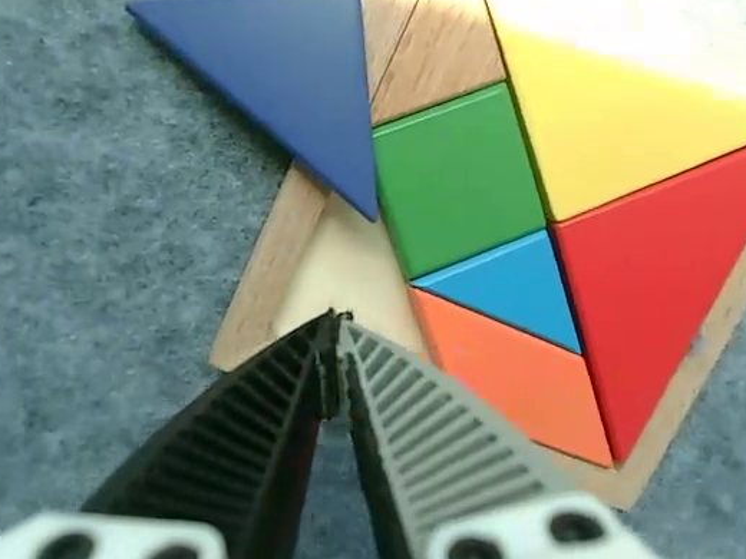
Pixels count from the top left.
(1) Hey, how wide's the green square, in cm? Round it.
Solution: 4cm
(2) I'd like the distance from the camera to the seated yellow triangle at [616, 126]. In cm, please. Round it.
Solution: 15cm
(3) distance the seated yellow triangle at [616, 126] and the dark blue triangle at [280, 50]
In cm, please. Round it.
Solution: 8cm
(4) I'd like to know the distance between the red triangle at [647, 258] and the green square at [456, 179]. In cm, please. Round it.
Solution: 5cm
